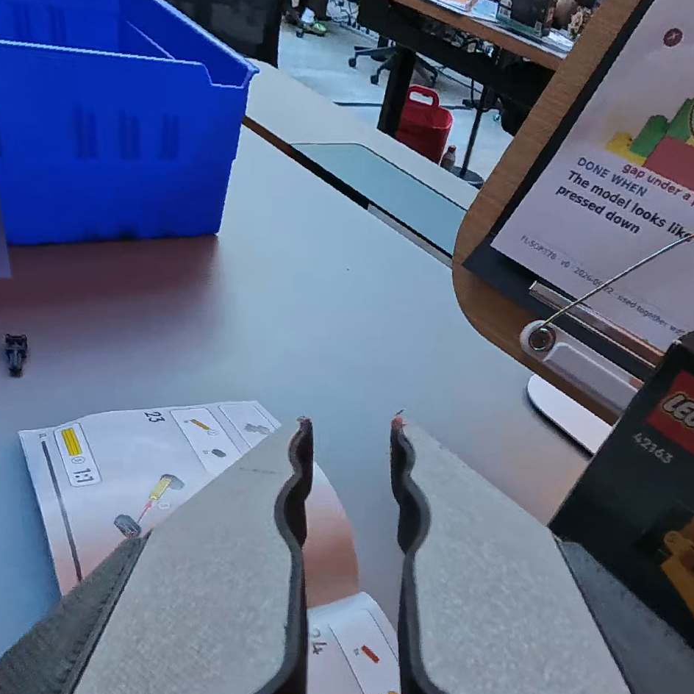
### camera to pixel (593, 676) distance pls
6.5 cm

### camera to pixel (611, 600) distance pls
7.8 cm

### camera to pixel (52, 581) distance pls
19.1 cm

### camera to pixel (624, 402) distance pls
23.7 cm

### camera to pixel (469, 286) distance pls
30.5 cm

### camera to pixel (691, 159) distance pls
26.4 cm

